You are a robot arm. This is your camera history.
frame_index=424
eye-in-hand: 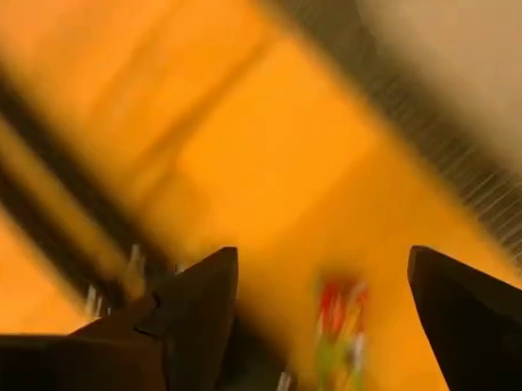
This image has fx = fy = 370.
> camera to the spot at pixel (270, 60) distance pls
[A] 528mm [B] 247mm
[B] 247mm
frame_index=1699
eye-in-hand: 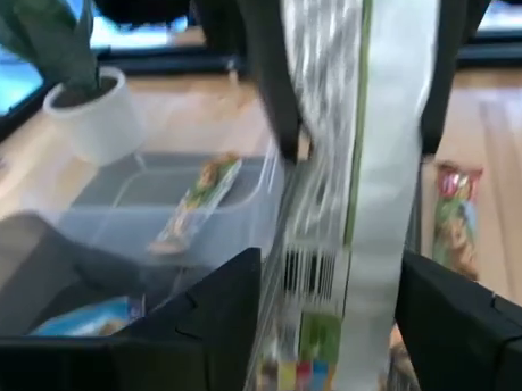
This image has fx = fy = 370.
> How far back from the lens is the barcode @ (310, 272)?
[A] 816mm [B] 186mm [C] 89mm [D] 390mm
[C] 89mm
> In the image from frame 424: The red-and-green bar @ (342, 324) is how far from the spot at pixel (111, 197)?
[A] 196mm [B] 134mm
[A] 196mm
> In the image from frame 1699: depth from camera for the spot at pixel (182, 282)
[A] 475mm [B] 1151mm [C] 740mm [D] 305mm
[D] 305mm
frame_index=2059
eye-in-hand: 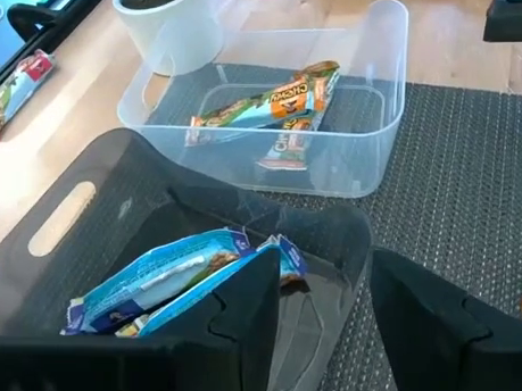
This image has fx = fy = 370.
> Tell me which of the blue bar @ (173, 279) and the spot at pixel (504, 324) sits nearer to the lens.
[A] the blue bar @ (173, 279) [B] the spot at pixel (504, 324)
[B] the spot at pixel (504, 324)
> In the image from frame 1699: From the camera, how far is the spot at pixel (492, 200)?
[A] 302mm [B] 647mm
[A] 302mm
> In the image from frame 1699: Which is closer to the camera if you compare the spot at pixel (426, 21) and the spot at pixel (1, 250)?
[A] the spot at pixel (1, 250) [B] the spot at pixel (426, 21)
[B] the spot at pixel (426, 21)
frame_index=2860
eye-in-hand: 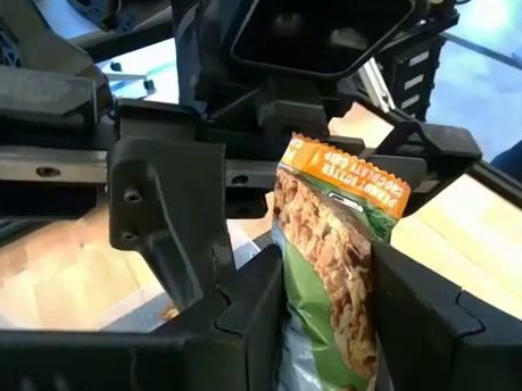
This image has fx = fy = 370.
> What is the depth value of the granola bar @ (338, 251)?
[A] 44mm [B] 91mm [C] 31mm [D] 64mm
[B] 91mm
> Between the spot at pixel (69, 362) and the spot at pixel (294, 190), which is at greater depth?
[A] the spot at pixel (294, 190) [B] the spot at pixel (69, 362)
[A] the spot at pixel (294, 190)
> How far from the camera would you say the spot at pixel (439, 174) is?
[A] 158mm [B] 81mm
[A] 158mm
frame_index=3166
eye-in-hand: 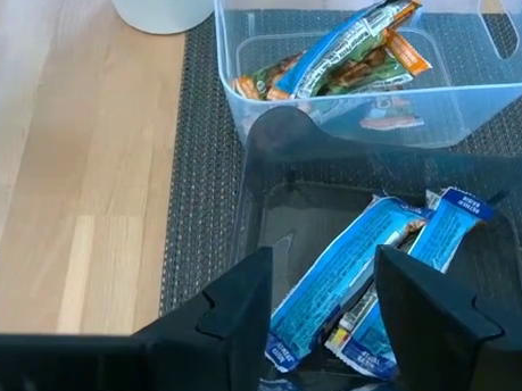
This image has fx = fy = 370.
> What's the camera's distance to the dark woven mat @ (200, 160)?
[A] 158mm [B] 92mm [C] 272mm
[C] 272mm
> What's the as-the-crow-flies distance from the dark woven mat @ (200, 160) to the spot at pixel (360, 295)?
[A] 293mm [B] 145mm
[B] 145mm
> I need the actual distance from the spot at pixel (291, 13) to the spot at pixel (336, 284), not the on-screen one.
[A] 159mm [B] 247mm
[B] 247mm
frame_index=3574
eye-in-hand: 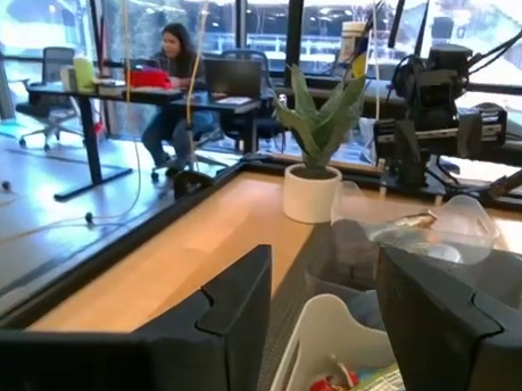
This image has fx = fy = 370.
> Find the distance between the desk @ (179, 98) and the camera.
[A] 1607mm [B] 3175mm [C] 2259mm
[C] 2259mm
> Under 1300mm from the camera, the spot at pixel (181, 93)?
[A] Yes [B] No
[B] No
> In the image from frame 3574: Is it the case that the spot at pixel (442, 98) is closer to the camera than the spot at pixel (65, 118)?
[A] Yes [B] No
[A] Yes
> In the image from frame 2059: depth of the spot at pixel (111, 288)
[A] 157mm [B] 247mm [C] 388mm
[B] 247mm
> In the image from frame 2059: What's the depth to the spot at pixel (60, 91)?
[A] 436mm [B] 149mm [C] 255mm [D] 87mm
[A] 436mm
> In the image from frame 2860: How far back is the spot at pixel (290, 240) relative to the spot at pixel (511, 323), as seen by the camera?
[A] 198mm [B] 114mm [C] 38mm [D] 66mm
[C] 38mm
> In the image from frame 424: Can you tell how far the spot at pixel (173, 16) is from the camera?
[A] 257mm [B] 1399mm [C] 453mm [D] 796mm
[A] 257mm
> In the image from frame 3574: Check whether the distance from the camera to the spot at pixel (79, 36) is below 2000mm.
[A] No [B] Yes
[A] No
